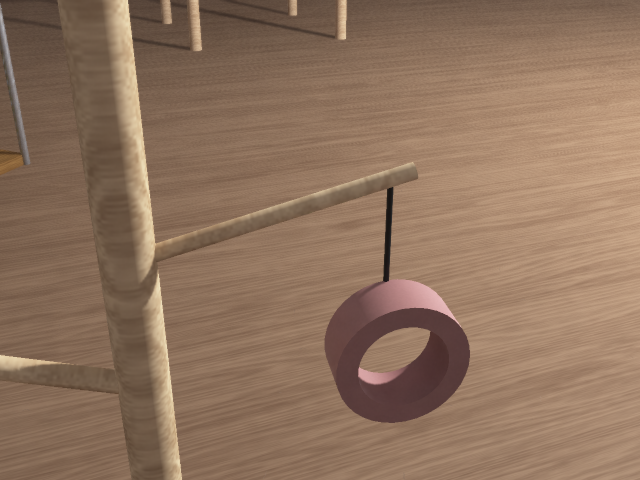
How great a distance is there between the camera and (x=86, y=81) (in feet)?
0.65

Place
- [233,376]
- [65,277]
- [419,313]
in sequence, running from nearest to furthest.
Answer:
[419,313], [233,376], [65,277]

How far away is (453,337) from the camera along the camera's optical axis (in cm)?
24.5

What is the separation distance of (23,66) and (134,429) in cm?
156.1

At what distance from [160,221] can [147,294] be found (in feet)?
2.25

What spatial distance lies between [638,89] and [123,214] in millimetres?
1444

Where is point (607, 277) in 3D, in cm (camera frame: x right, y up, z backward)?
(30.5, -4.0, -77.4)

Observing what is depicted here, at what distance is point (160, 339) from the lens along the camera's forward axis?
0.24 metres

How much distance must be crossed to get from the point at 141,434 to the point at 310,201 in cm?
10.1

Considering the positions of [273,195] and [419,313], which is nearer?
[419,313]

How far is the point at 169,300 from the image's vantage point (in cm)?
73.3

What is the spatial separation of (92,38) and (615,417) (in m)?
0.52

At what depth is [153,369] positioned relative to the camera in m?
0.24

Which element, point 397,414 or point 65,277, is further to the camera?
point 65,277

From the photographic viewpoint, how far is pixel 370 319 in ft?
0.78

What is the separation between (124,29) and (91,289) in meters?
0.59

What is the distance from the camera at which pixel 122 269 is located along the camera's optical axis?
8.77 inches

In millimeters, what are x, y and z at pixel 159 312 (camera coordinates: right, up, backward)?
(-52, -24, -238)

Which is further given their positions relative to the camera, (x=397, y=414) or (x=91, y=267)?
(x=91, y=267)

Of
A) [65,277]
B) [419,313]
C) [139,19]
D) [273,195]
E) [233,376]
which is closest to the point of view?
[419,313]

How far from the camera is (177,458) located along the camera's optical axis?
0.27m

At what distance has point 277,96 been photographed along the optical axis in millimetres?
1404

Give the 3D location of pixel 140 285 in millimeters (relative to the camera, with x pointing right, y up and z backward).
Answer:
(-56, -14, -227)
